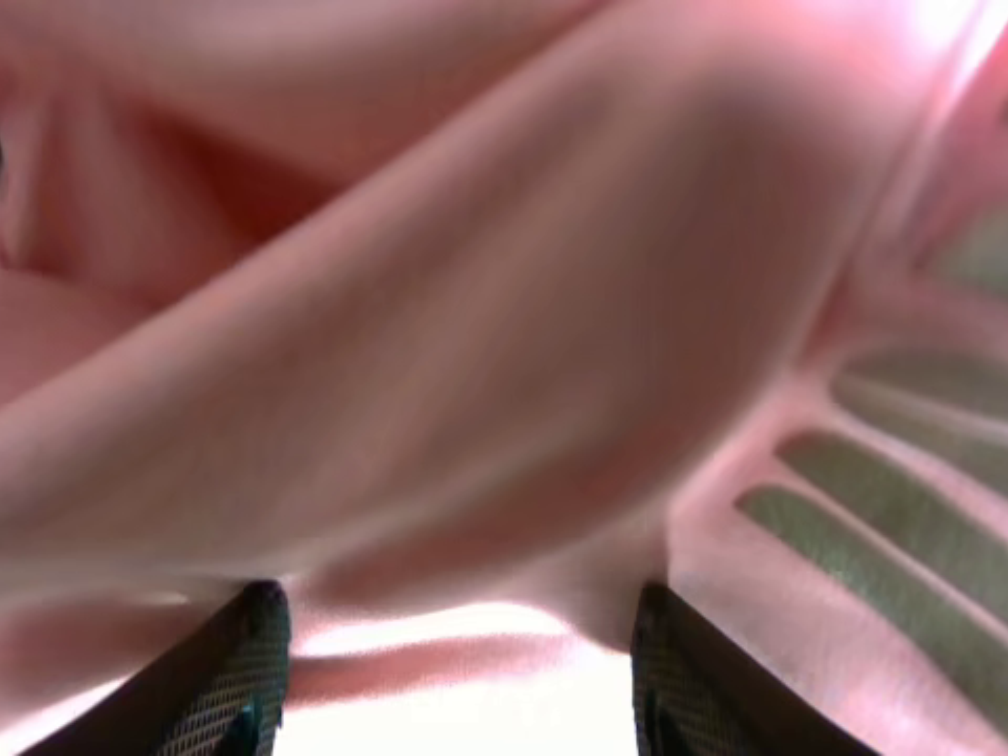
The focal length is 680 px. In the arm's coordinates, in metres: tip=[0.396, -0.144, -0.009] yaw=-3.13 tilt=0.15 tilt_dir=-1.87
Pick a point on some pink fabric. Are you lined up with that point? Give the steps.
Pink fabric: pixel (358, 313)
Going straight down, the gripper lands at: (443, 605)
Gap right in the image ≈ -0.010 m
Gap up in the image ≈ 0.044 m
Image right, in the arm's axes = (cos(yaw), sin(yaw)) = (cos(-3.13), sin(-3.13)) = (-1.000, -0.012)
Image up, in the arm's axes = (-sin(yaw), cos(yaw)) = (0.012, -1.000)
Move = gap right × image right + gap up × image up = -0.010 × (-1.000, -0.012) + 0.044 × (0.012, -1.000) = (0.011, -0.044) m
Goal = tip + move = (0.396, -0.144) + (0.011, -0.044) = (0.407, -0.188) m
Distance to move = √(0.011² + (-0.044)²) = 0.045 m
Lined up (within 0.02 m)? 0.045 ≥ 0.02, so no
